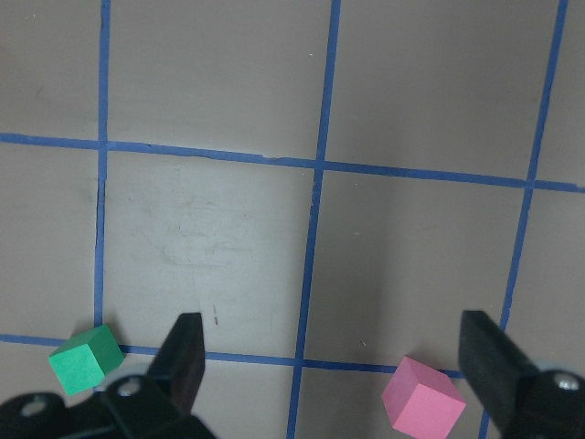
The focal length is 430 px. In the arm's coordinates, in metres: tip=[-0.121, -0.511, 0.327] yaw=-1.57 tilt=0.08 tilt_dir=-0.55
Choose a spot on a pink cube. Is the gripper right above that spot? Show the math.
Pink cube: at (423, 402)
Going straight down, the gripper lands at: (305, 211)
Gap right in the image: about 0.122 m
Gap up in the image: about -0.205 m
Image right, in the arm's axes = (cos(yaw), sin(yaw)) = (cos(-1.57), sin(-1.57)) = (0.001, -1.000)
Image up, in the arm's axes = (-sin(yaw), cos(yaw)) = (1.000, 0.001)
Move = gap right * image right + gap up * image up = 0.122 * (0.001, -1.000) + (-0.205) * (1.000, 0.001) = (-0.205, -0.122) m
New position = tip + move = (-0.121, -0.511) + (-0.205, -0.122) = (-0.326, -0.633) m
Length of the move = sqrt((-0.205)^2 + (-0.122)^2) = 0.239 m
Lined up (within 0.02 m)? 0.239 >= 0.02, so no
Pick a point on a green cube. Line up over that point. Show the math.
Green cube: at (90, 354)
Going straight down, the gripper lands at: (305, 211)
Gap right in the image: about -0.232 m
Gap up in the image: about -0.141 m
Image right, in the arm's axes = (cos(yaw), sin(yaw)) = (cos(-1.57), sin(-1.57)) = (0.001, -1.000)
Image up, in the arm's axes = (-sin(yaw), cos(yaw)) = (1.000, 0.001)
Move = gap right * image right + gap up * image up = -0.232 * (0.001, -1.000) + (-0.141) * (1.000, 0.001) = (-0.141, 0.232) m
New position = tip + move = (-0.121, -0.511) + (-0.141, 0.232) = (-0.262, -0.279) m
Length of the move = sqrt((-0.141)^2 + 0.232^2) = 0.271 m
Lined up before moving (within 0.02 m)? 0.271 >= 0.02, so no
